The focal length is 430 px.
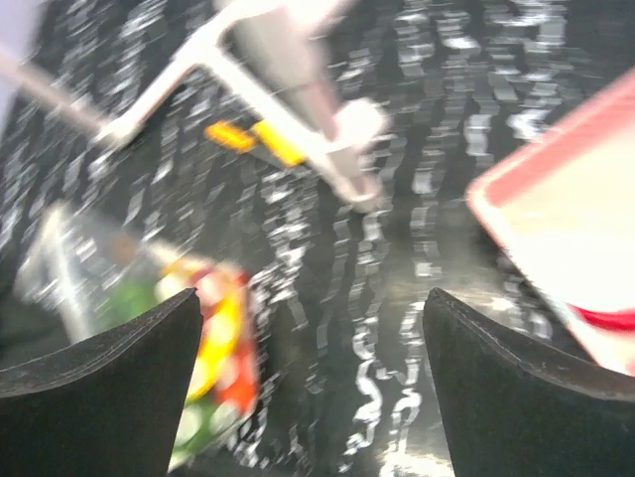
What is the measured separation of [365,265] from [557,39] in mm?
337

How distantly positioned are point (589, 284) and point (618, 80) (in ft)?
0.733

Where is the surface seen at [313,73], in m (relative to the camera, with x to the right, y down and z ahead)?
(-0.003, -0.099, 0.258)

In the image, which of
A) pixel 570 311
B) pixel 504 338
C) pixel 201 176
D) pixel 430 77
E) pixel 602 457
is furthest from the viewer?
pixel 201 176

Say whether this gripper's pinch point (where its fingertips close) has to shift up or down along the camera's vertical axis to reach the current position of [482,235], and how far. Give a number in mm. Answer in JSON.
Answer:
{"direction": "up", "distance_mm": 24}

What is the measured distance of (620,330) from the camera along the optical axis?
0.395 meters

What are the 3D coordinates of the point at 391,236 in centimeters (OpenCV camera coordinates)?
(8.4, -0.3, 48.8)

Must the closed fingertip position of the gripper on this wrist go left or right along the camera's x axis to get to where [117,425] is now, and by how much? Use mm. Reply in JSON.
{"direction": "left", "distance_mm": 38}

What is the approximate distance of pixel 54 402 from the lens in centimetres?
6.5

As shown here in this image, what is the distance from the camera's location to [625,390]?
2.60 inches

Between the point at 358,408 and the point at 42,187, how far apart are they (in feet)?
1.965

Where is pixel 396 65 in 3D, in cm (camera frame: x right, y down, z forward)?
(9.9, -21.8, 54.3)

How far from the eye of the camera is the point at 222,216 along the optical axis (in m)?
0.565

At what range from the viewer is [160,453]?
0.109m

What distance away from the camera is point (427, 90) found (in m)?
0.521

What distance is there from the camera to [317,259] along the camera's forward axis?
1.667 feet

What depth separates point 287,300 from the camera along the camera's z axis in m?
0.508

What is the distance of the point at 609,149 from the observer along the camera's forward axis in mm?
436

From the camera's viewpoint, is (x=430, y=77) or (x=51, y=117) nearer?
(x=430, y=77)

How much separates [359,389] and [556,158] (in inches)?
12.18

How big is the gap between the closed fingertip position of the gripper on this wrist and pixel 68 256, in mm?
268

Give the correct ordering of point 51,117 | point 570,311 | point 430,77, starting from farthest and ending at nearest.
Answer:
point 51,117, point 430,77, point 570,311

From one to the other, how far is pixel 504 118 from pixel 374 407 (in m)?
0.348

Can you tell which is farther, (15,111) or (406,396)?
(15,111)

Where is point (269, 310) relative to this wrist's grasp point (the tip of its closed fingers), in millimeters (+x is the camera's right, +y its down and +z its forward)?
(-55, 65, 362)

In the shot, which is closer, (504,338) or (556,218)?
(504,338)

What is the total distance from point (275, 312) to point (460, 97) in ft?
1.094
